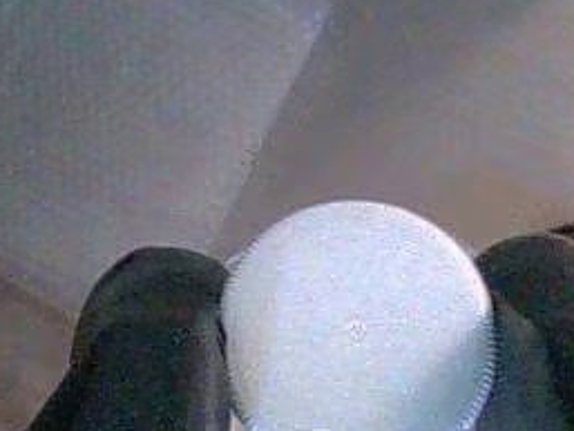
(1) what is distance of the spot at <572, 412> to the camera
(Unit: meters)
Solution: approx. 0.071 m
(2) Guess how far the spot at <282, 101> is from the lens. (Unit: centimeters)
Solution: approx. 64.4 cm
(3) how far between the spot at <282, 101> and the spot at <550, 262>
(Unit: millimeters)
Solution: approx. 560 mm
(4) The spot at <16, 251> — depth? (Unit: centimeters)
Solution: approx. 70.5 cm
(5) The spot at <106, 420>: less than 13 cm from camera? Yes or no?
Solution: yes
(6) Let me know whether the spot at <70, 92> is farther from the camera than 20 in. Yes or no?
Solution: yes
